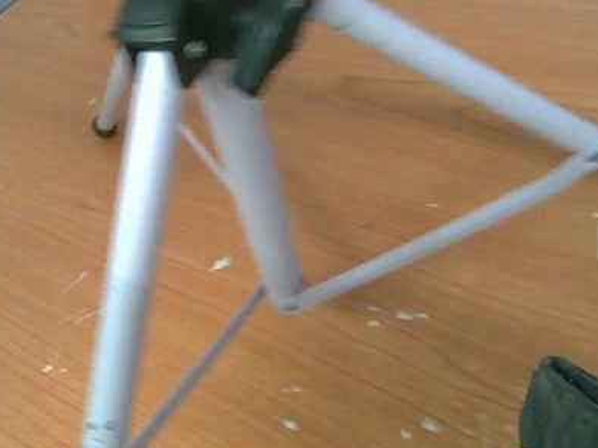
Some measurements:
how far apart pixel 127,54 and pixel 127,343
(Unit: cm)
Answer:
7.9
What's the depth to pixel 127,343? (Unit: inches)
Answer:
6.5
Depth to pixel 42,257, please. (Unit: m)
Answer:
0.399
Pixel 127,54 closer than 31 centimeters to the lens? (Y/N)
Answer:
Y
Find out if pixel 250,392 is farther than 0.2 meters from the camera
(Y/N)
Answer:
Y
